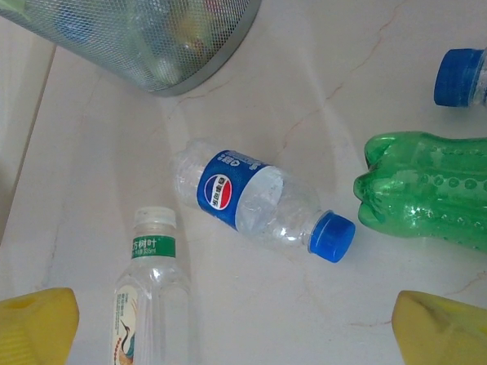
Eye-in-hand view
1. To bring the blue-capped Pepsi bottle at pixel <273, 207> into the middle of the view after focusing on the green bottle at pixel <427, 186>, should I tell the operator to pan right or left?
left
2. Drawing a vertical line through the blue-capped Pepsi bottle at pixel <273, 207>, how many of the green bottle at pixel <427, 186> and the blue-capped Pepsi bottle at pixel <273, 207> lie strictly to its left in the picture: one or none?
none
